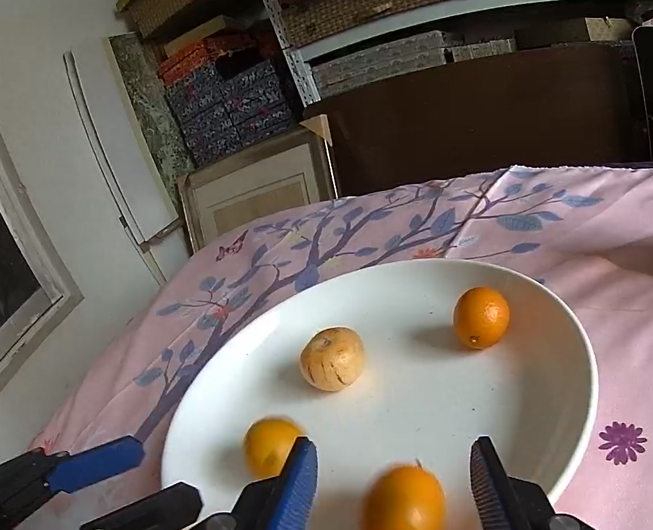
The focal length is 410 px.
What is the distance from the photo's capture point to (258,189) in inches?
52.16

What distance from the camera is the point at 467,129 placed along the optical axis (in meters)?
1.005

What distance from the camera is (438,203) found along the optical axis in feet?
1.497

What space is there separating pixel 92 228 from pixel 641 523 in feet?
4.994

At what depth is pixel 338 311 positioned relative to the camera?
321 millimetres

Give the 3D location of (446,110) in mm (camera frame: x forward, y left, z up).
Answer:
(1012, -299, 424)

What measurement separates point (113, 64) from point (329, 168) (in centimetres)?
96.8

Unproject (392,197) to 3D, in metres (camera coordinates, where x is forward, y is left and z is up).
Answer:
(0.544, -0.085, 0.092)

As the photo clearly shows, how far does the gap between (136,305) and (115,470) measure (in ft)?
4.371

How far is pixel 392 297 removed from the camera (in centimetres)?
30.9

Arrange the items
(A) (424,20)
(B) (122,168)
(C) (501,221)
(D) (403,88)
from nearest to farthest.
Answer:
(C) (501,221)
(A) (424,20)
(D) (403,88)
(B) (122,168)

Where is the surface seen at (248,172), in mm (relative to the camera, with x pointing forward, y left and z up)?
(1327, 263, 311)

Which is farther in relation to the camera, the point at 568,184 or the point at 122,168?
the point at 122,168

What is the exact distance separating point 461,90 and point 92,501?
1.102 m

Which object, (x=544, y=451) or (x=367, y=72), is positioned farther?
(x=367, y=72)

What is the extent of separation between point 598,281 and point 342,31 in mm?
1049

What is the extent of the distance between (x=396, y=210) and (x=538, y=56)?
71.4 centimetres

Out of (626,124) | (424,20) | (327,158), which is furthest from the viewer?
(327,158)

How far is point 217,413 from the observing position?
0.268m

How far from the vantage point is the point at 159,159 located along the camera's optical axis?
1.491 meters

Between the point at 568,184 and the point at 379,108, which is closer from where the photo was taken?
the point at 568,184

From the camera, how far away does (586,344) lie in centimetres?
17.1

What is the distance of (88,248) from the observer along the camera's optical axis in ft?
4.113
